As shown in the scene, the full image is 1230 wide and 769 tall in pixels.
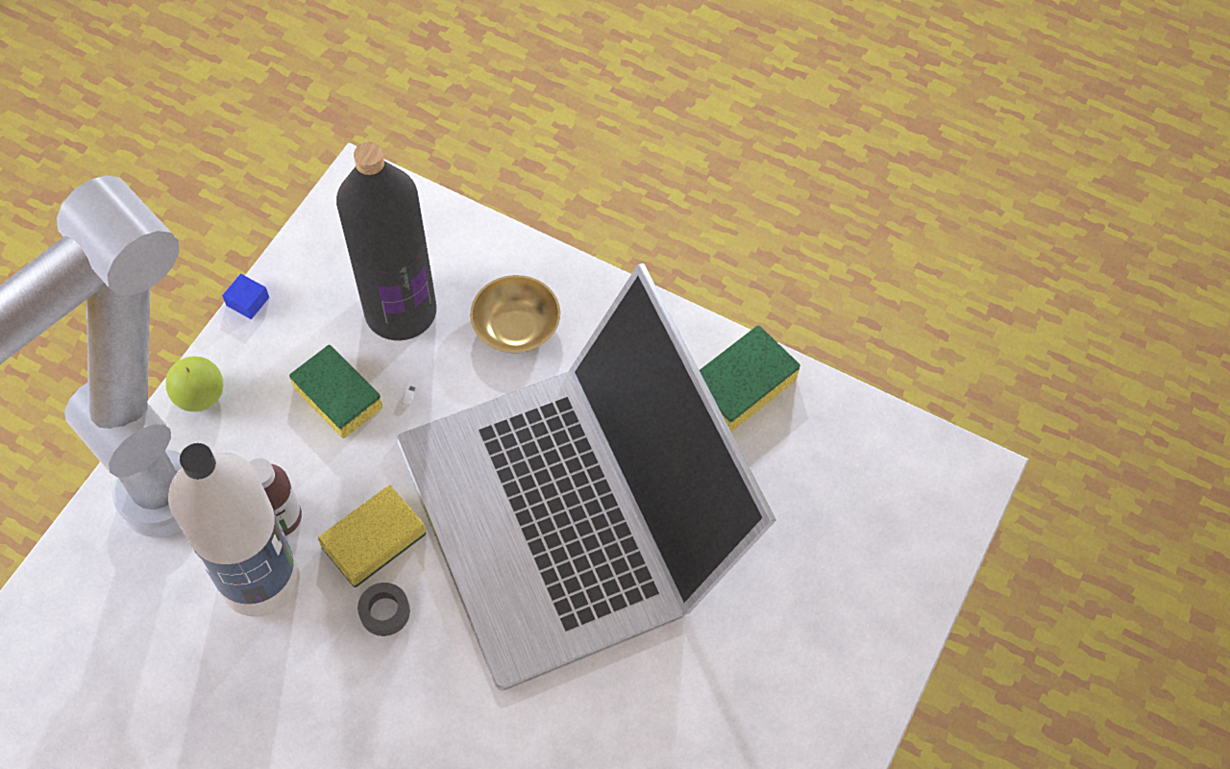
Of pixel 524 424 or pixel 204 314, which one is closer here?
pixel 524 424

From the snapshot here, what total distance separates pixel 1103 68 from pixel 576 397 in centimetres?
169.7

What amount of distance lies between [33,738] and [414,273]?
0.637 metres

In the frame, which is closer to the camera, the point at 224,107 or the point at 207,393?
the point at 207,393

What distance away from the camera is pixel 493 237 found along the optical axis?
189.5 cm

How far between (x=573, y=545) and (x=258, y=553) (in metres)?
0.351

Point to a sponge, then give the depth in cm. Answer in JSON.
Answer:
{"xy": [336, 391], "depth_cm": 175.4}

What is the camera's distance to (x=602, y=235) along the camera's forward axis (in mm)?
2787

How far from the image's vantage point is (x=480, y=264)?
1876 mm

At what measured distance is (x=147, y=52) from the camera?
2970 millimetres

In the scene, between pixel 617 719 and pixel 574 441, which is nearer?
pixel 617 719

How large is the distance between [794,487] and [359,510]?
0.491 metres

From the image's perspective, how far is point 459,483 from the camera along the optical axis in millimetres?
1724

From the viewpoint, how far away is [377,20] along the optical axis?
301.7 cm

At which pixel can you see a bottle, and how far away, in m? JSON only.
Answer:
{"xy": [233, 530], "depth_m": 1.460}

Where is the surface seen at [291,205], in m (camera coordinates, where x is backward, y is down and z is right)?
(-2.807, -0.330, -0.595)

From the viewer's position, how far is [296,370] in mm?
1766

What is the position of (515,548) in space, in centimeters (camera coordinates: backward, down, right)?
(-168.8, 18.1, -11.0)

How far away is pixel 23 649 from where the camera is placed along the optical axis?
163.7 cm
